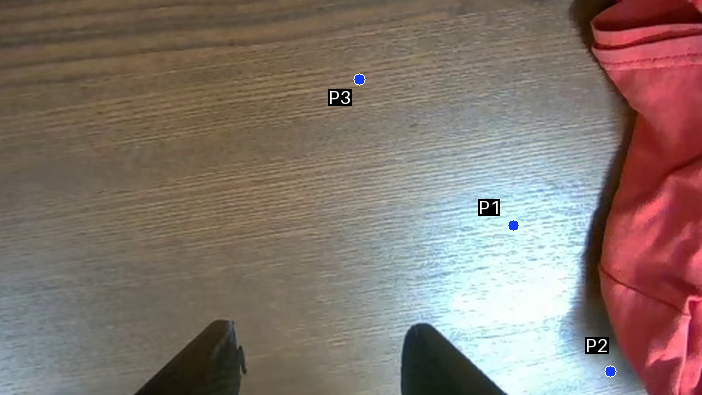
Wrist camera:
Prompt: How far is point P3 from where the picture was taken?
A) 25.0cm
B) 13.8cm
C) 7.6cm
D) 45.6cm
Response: A) 25.0cm

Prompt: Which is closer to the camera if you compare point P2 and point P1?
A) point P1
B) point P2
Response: A) point P1

